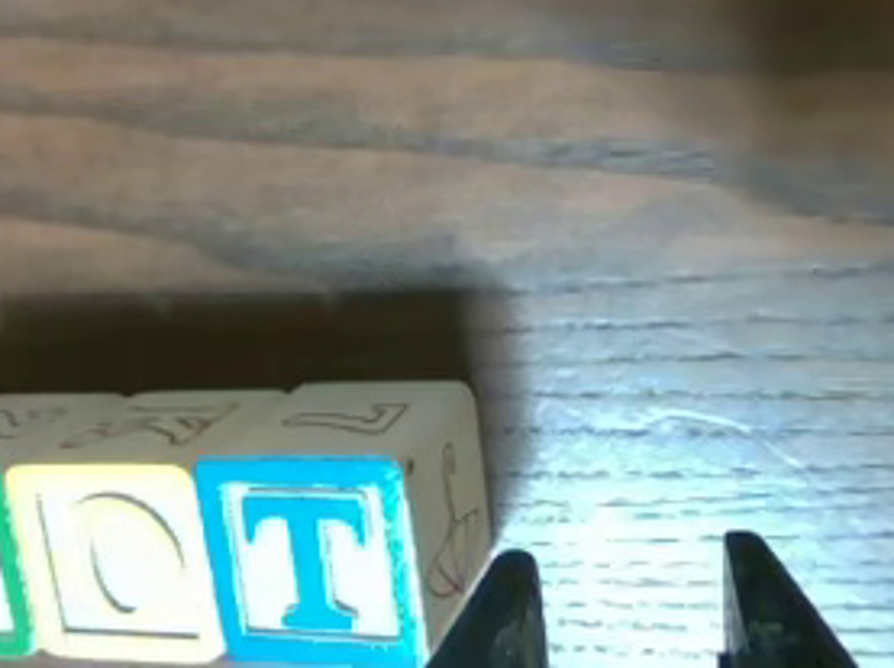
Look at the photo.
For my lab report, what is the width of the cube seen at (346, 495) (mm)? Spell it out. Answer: forty millimetres
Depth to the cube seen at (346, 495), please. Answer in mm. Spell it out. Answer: one hundred thirty-five millimetres
